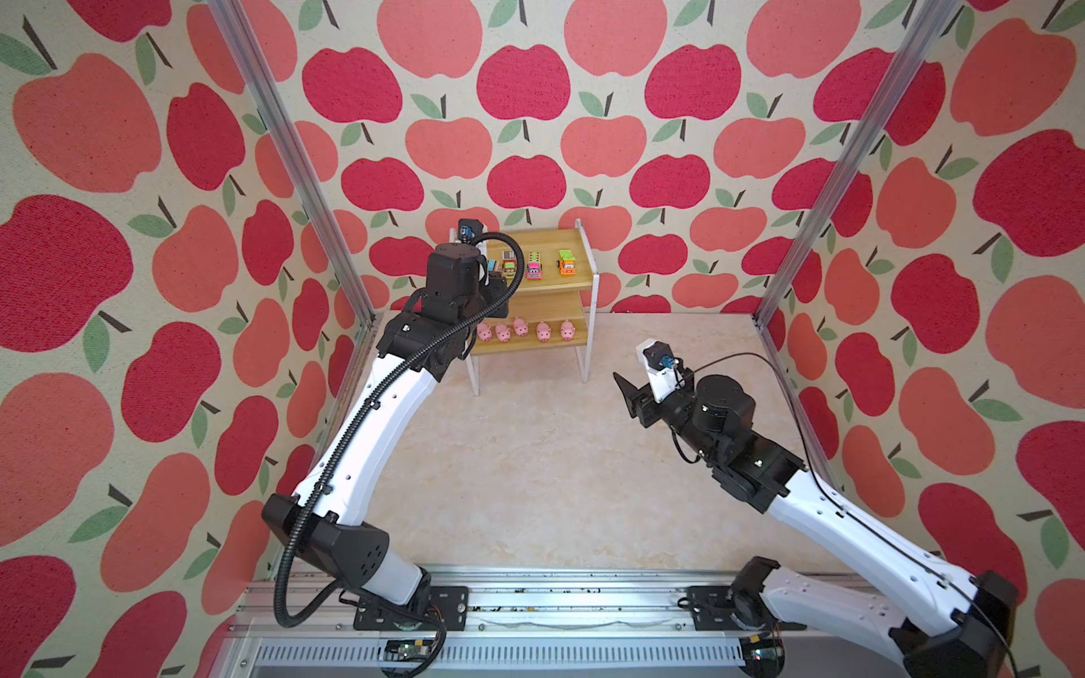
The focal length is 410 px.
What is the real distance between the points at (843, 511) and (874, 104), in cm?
81.5
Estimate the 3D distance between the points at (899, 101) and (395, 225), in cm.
109.9
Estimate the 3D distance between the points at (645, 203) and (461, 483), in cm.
78.1
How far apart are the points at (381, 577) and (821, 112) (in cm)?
115.1
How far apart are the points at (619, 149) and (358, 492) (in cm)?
86.1
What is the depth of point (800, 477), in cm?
50.4
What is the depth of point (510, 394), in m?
1.06
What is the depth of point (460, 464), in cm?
94.0
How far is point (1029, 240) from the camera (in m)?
0.58
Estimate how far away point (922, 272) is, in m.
0.74
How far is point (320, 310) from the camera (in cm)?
108.1
